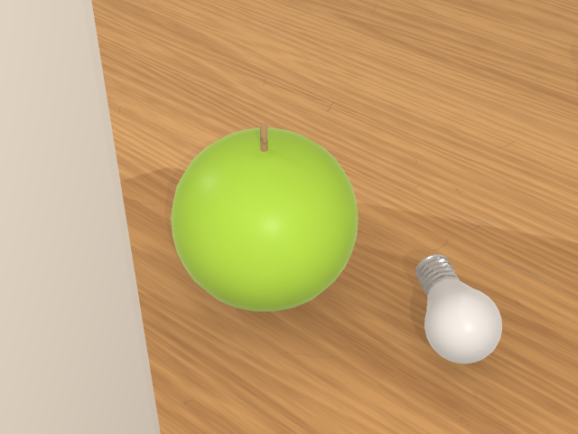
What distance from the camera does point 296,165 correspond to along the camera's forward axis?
280 millimetres

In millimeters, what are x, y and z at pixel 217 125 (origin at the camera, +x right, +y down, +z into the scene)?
(-36, -46, 407)

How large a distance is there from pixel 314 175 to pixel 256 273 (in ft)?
0.128

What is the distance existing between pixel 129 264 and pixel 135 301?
1.2 cm

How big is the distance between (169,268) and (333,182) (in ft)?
0.277

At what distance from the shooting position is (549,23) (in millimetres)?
493

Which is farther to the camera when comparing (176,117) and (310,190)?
(176,117)

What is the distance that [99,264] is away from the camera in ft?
0.541

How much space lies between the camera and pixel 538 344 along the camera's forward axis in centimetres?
30.1

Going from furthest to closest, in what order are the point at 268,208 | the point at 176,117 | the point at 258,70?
the point at 258,70 > the point at 176,117 > the point at 268,208

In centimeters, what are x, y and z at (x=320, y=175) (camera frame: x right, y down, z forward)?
(1.1, -1.4, 28.1)

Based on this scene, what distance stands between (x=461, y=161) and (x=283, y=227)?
14.6cm

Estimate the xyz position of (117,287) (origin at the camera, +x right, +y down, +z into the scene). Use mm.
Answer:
(-37, 15, 176)

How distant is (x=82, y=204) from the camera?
0.152 metres

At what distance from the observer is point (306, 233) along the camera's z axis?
0.274 meters

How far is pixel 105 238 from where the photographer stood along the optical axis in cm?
16.5

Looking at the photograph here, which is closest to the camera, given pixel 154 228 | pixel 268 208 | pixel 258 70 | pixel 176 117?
pixel 268 208

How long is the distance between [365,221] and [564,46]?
0.199 meters

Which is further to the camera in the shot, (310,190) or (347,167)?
(347,167)

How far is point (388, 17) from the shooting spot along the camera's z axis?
1.627 feet

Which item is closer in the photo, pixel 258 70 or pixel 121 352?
pixel 121 352

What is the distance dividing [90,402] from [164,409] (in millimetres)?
108

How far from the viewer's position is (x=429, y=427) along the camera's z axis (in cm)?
27.3
